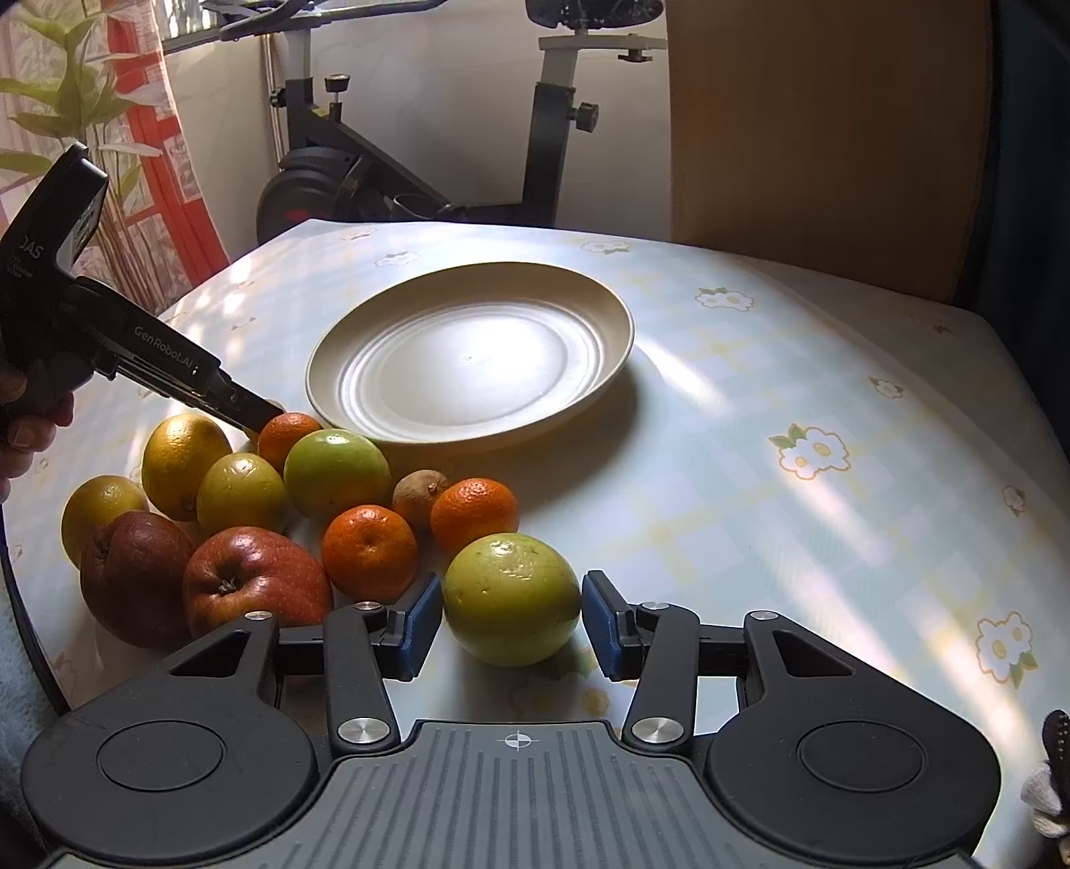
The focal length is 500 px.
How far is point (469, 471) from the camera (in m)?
0.245
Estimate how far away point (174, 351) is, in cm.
18.1
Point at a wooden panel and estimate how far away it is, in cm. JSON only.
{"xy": [823, 134], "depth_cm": 30.6}
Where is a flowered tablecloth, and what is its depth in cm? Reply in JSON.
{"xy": [803, 402], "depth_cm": 25.2}
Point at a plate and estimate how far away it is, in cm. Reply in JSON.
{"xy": [469, 348], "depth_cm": 31.5}
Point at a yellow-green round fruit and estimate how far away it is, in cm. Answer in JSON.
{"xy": [512, 605], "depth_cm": 13.0}
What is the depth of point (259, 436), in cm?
24.1
